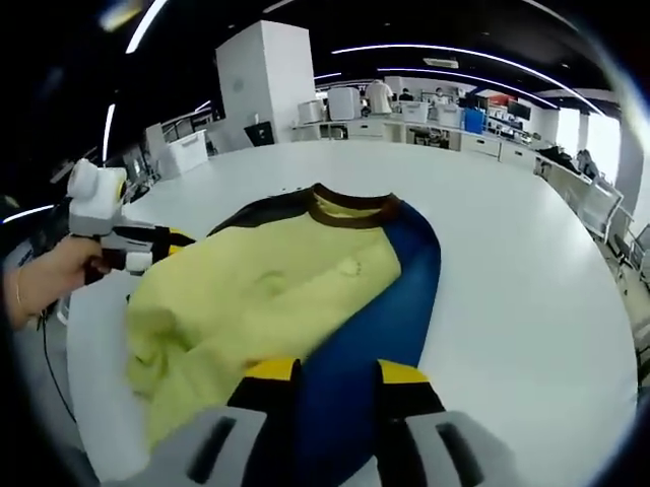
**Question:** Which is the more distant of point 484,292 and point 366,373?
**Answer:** point 484,292

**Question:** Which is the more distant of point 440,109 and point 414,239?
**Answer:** point 440,109

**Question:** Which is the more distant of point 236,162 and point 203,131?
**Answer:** point 203,131

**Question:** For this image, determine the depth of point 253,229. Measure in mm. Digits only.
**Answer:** 296

